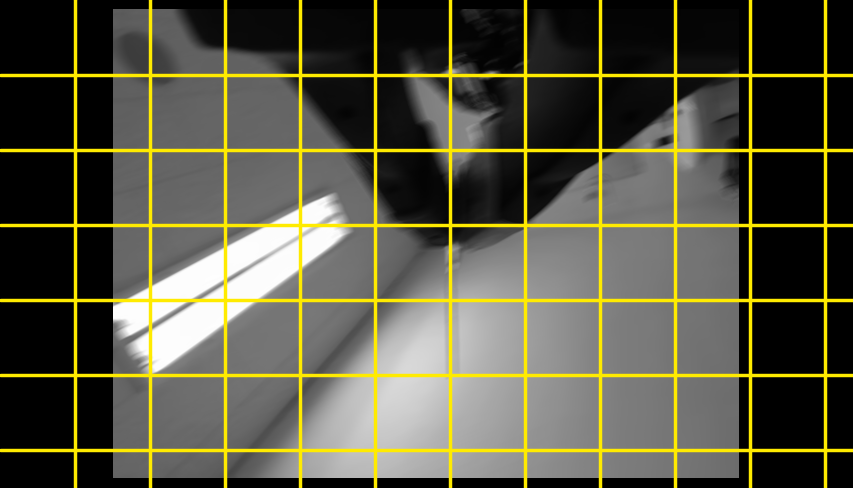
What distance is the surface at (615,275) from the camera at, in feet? The surface at (615,275) lies at roughly 5.8 feet from the camera.
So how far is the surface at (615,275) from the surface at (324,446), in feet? The direct distance between the surface at (615,275) and the surface at (324,446) works out to 4.7 feet.
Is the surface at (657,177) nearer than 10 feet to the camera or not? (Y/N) Y
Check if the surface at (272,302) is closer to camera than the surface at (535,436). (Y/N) N
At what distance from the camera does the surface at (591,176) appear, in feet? The surface at (591,176) appears at a camera distance of 7.9 feet.
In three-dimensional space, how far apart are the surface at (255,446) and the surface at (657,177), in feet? Measured in 3D, the distance from the surface at (255,446) to the surface at (657,177) is 8.2 feet.
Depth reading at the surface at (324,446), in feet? From where the picture was taken, the surface at (324,446) is about 4.6 feet away.
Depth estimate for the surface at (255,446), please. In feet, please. The surface at (255,446) lies at roughly 4.9 feet from the camera.
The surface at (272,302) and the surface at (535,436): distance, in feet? The surface at (272,302) and the surface at (535,436) are 3.9 feet apart.
